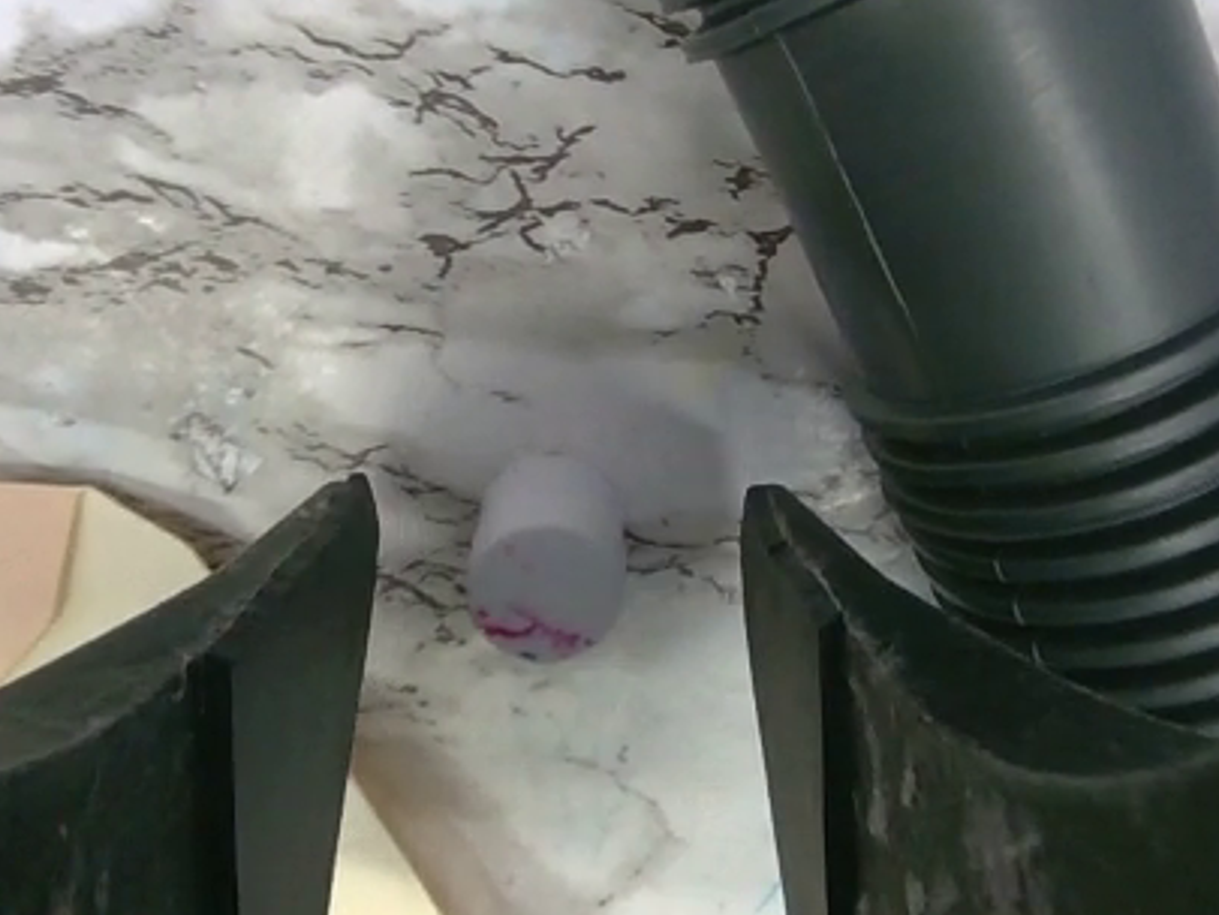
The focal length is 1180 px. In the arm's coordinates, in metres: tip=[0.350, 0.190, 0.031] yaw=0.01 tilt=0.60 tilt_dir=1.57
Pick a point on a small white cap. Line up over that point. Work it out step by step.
Small white cap: pixel (549, 558)
Where the gripper would land: (555, 515)
Gap right in the image ≈ -0.001 m
Gap up in the image ≈ -0.003 m
Image right, in the arm's axes = (cos(yaw), sin(yaw)) = (cos(0.01), sin(0.01)) = (1.000, 0.010)
Image up, in the arm's axes = (-sin(yaw), cos(yaw)) = (-0.010, 1.000)
Move = gap right * image right + gap up * image up = -0.001 * (1.000, 0.010) + (-0.003) * (-0.010, 1.000) = (-0.001, -0.003) m
Target = tip + move = (0.350, 0.190) + (-0.001, -0.003) = (0.349, 0.187) m
Length of the move = sqrt((-0.001)^2 + (-0.003)^2) = 0.003 m
Lined up before moving (within 0.02 m)? 0.003 < 0.02, so yes
